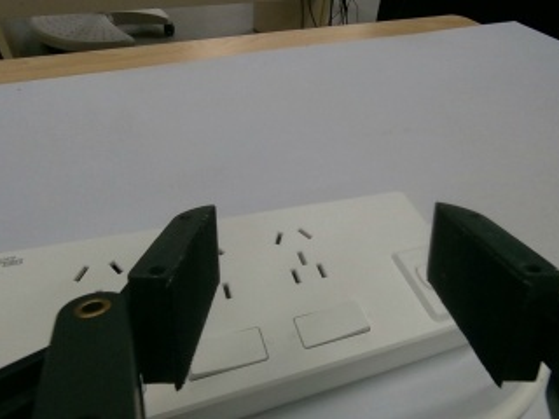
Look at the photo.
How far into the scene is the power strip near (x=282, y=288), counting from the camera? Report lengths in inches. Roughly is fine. Approx. 6 in
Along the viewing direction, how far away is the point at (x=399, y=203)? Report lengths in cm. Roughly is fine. Approx. 21 cm
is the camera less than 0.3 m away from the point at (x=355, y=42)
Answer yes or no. No
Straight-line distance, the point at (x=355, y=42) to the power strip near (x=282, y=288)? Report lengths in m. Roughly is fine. Approx. 0.39 m
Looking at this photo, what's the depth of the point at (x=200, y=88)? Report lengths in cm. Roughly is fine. Approx. 33 cm
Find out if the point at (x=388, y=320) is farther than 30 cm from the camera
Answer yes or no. No
